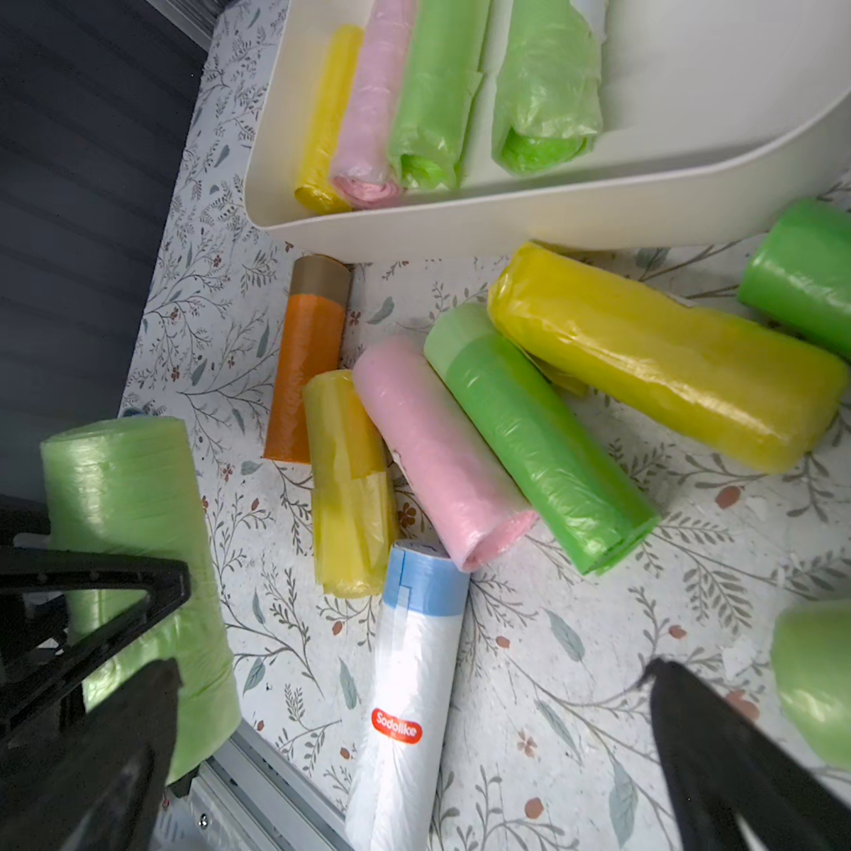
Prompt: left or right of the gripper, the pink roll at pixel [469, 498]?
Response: right

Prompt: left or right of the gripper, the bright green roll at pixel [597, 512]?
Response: right

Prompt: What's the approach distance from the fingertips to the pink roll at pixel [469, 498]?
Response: 13.2 cm

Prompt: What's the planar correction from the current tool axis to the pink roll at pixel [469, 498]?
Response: right by 2.4 cm / down by 5.1 cm

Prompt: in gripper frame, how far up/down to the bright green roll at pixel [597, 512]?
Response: down by 3.7 cm

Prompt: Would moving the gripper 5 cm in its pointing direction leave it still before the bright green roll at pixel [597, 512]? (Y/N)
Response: Y

